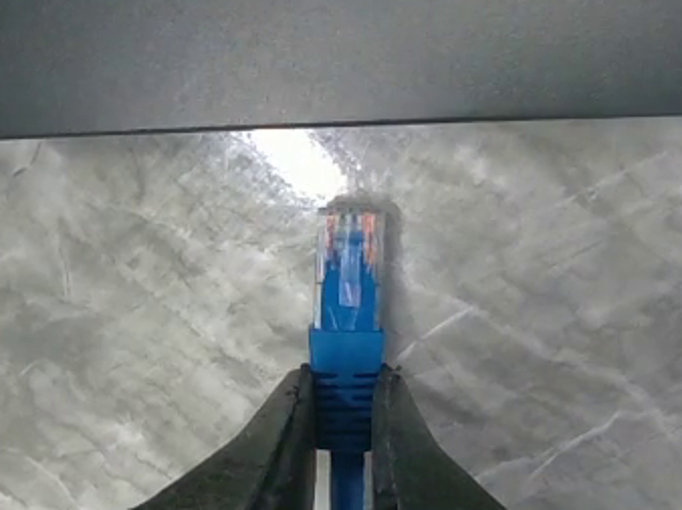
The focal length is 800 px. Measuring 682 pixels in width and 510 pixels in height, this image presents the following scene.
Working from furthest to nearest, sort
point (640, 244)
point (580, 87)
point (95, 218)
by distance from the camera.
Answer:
point (95, 218) > point (640, 244) > point (580, 87)

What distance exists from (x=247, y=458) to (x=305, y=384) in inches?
1.44

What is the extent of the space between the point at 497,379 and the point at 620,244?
33 mm

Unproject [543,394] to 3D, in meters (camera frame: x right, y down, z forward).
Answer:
(0.037, 0.026, 0.144)

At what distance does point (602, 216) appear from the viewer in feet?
0.444

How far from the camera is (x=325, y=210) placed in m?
0.144

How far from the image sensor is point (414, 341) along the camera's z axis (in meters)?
0.148

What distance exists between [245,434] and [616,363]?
70 mm

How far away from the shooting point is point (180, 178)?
15.1cm

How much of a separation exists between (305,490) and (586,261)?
6.2cm

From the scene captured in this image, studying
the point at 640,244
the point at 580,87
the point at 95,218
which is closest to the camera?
the point at 580,87

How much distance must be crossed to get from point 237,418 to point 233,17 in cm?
8.0

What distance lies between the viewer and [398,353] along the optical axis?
0.490ft

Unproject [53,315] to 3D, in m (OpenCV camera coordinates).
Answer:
(-0.059, 0.013, 0.164)

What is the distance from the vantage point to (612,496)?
146 millimetres

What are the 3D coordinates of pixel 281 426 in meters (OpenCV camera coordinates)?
(-0.008, 0.024, 0.112)

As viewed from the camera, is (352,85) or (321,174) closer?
(352,85)

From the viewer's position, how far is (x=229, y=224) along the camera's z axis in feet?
0.496

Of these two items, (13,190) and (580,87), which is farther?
(13,190)

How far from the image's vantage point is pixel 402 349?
0.488ft

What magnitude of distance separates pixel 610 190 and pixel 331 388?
59 mm

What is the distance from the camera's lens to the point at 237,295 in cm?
15.4

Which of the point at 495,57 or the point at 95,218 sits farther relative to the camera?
the point at 95,218
